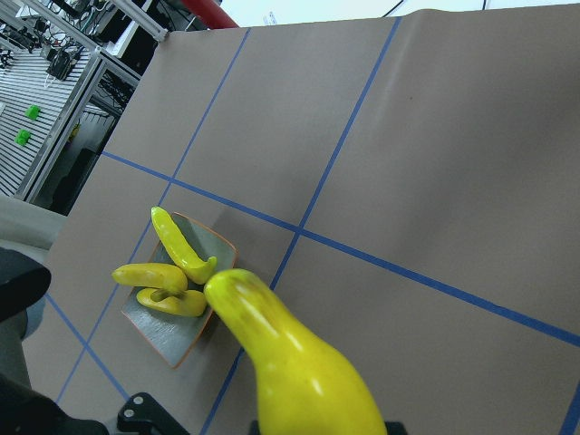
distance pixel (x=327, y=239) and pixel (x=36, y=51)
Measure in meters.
2.277m.
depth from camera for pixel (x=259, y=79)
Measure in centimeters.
87.6cm.
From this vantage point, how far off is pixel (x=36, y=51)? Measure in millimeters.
2188mm.
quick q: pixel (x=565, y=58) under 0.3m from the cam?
No.
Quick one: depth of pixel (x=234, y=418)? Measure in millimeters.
608mm.
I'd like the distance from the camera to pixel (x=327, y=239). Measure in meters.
0.626m.
